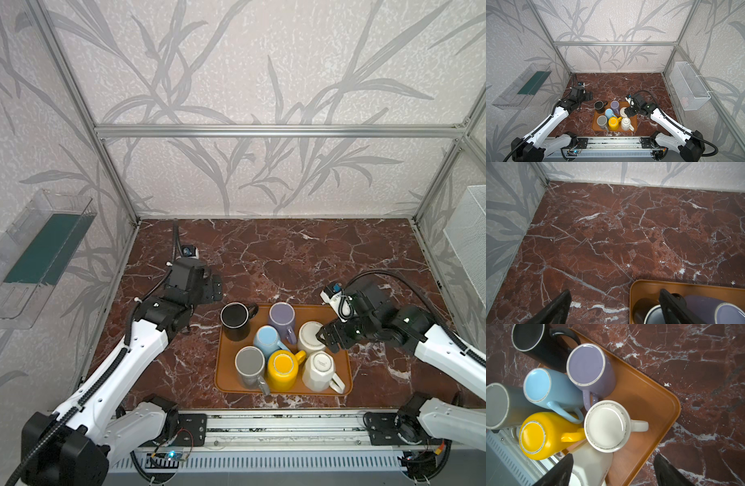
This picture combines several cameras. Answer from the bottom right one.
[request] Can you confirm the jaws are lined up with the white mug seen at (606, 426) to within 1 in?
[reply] yes
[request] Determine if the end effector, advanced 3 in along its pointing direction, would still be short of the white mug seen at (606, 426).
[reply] no
